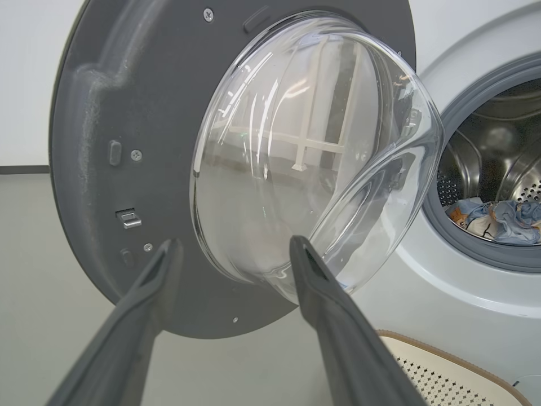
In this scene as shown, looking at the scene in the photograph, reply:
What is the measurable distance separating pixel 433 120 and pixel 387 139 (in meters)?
0.05

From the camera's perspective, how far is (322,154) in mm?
228

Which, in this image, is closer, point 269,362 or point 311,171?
point 311,171

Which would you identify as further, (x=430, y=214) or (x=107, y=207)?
(x=430, y=214)

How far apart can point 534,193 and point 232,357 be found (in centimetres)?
76.2

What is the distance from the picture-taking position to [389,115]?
25.1 cm

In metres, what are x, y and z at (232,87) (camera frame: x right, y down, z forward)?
(-0.027, -0.082, 0.191)

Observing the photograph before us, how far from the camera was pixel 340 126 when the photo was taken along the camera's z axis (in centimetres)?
22.9

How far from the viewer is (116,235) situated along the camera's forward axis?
0.592 feet

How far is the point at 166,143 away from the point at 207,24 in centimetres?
7.8

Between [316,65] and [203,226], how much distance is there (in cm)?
15.2

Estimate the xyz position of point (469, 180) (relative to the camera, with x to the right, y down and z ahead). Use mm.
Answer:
(478, -56, 697)

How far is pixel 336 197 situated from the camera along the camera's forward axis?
0.25 m

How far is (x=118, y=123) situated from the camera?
0.503ft

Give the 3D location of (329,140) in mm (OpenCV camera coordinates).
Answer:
(48, -51, 228)

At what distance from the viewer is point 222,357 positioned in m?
0.59

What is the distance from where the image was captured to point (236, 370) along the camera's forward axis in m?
0.57

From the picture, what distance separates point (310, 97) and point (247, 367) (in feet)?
1.85

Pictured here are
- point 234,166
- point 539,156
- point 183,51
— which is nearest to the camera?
point 183,51

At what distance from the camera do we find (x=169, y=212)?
0.20 meters

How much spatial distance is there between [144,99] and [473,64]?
0.44 m

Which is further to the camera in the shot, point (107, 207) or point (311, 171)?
point (311, 171)

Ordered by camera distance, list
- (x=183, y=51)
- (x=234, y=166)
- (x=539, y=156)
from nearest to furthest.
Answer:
1. (x=183, y=51)
2. (x=234, y=166)
3. (x=539, y=156)
